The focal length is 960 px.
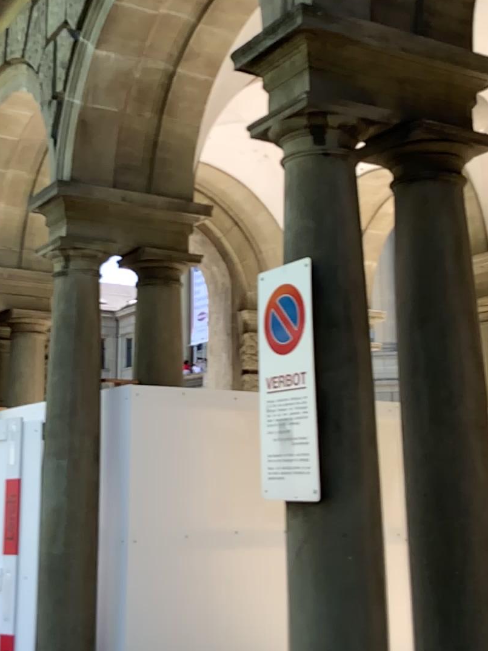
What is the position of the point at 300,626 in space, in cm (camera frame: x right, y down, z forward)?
(22, 121, 407)

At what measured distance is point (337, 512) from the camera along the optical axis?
4061 mm

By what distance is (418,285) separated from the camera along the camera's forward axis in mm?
4690

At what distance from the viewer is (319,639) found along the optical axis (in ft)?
13.2

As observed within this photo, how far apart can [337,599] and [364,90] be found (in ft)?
7.50

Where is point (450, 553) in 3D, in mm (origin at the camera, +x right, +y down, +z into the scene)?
(898, 987, 4402)

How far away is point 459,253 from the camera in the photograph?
15.4 feet

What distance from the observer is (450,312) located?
4.59m

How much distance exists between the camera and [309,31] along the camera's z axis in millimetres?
4359

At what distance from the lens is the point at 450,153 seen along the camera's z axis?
4679 mm

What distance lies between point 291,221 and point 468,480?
54.7 inches

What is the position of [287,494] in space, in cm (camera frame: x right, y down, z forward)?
(18, 69, 411)

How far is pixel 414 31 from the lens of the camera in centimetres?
476

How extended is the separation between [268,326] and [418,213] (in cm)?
103

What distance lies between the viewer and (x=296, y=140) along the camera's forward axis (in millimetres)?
4404
